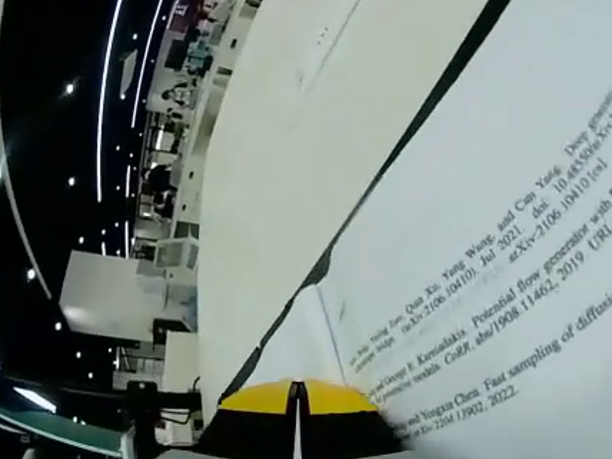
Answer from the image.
more distant of the spot at pixel 47,295 / the spot at pixel 209,443: The spot at pixel 47,295.
depth reading for the spot at pixel 329,308: 120 mm.
the spot at pixel 429,392 to the spot at pixel 63,106 dist: 4710 mm.
